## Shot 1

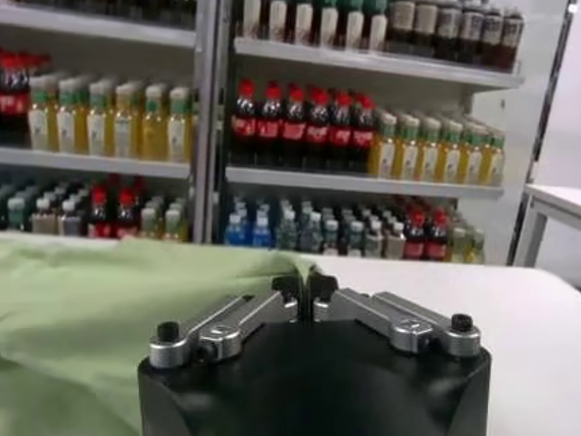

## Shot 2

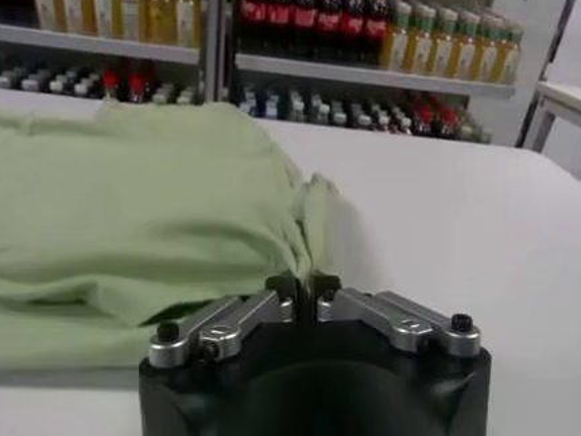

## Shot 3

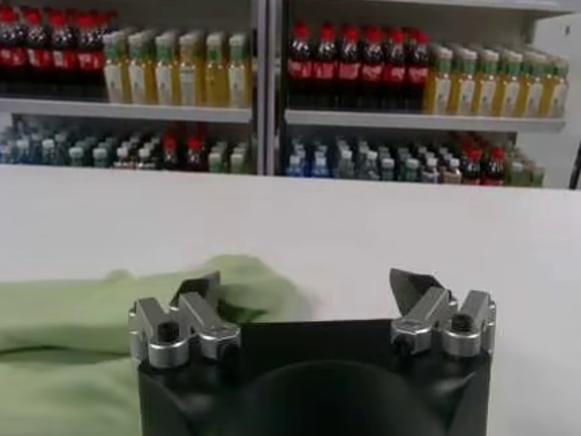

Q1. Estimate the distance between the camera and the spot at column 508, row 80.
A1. 4.1 feet, roughly.

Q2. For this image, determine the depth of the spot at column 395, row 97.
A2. 4.3 feet from the camera.

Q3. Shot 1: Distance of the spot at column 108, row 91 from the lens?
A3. It's roughly 4.1 feet from the lens.

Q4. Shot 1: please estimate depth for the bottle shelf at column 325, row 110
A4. 4.2 feet.

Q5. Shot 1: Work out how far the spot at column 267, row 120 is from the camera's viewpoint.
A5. 4.2 feet from the camera.

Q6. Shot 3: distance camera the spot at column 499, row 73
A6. Around 4.1 feet.

